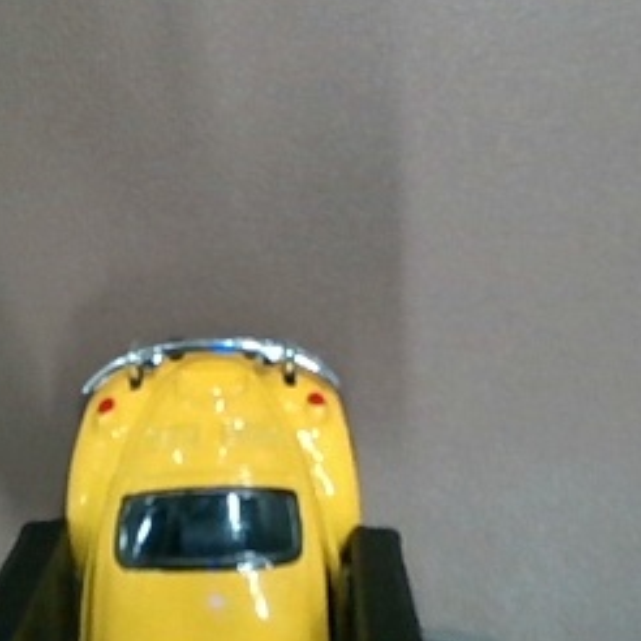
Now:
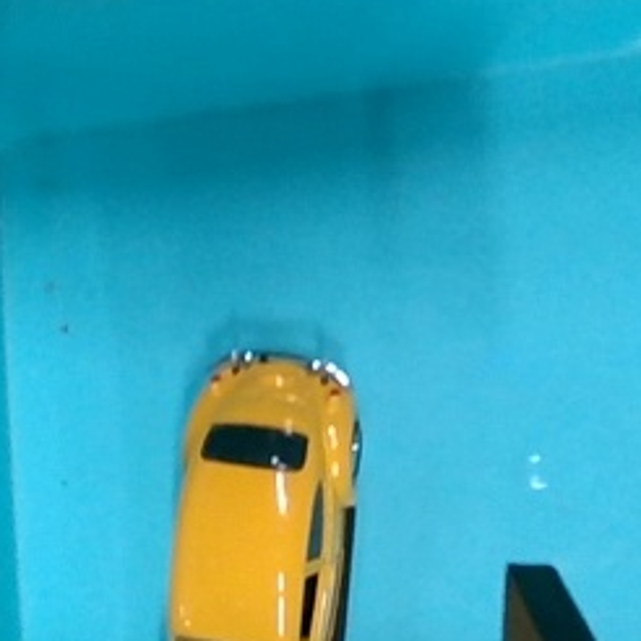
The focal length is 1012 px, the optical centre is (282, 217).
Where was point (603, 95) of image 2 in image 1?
out of view
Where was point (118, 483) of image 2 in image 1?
out of view
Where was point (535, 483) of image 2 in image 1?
out of view
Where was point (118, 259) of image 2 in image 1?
out of view
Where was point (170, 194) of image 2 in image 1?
out of view
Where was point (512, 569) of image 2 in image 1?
on the gripper
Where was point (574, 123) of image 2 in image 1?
out of view
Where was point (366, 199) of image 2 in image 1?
out of view
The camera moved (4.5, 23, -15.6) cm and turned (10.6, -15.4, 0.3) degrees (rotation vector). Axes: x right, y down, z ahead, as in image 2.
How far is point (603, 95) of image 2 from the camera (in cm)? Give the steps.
Same point in image 1: out of view, so can't triangulate
Depth ≈ 27.5 cm
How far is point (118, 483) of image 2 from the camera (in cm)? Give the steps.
Same point in image 1: out of view, so can't triangulate
Depth ≈ 29.5 cm
